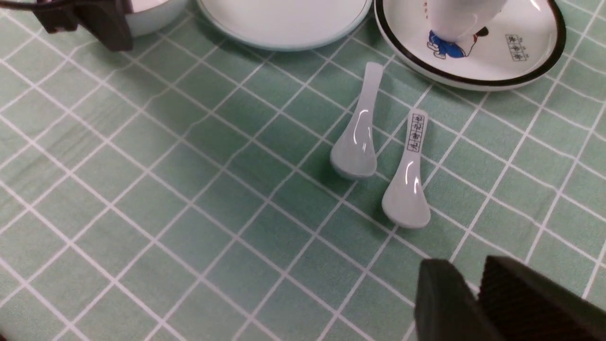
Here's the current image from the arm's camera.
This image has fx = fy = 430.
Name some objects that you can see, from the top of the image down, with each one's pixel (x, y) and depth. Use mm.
white plate with black rim: [525, 40]; 442 mm
white ceramic spoon: [353, 156]; 363 mm
green checkered tablecloth: [182, 184]; 358 mm
white ceramic spoon: [404, 202]; 341 mm

